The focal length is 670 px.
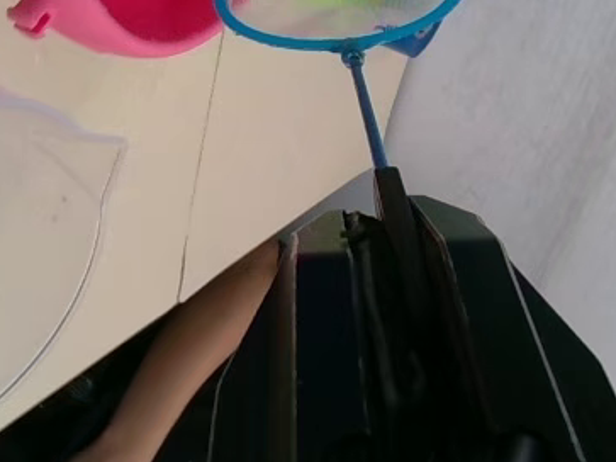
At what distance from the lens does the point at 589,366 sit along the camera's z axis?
63mm

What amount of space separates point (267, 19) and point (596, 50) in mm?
647

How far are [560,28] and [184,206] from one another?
0.520m

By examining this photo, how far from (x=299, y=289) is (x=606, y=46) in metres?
0.778

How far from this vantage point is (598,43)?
2.421 feet

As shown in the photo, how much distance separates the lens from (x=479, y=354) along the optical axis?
0.202 ft

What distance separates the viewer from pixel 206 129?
1.436 ft

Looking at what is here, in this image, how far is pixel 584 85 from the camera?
0.760 m

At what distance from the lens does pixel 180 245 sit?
49.1cm

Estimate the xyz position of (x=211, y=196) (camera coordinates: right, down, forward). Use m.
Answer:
(-0.071, -0.026, 0.495)

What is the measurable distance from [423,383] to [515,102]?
796 millimetres

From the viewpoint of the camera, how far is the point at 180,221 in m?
0.472

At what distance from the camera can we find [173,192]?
443 mm

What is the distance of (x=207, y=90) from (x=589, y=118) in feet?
1.750

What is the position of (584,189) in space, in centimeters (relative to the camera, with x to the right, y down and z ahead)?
(33.7, -5.1, 79.9)

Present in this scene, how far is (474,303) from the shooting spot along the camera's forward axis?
0.065m

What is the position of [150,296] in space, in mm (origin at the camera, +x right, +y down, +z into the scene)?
(-114, 47, 488)

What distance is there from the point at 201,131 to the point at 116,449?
0.472m
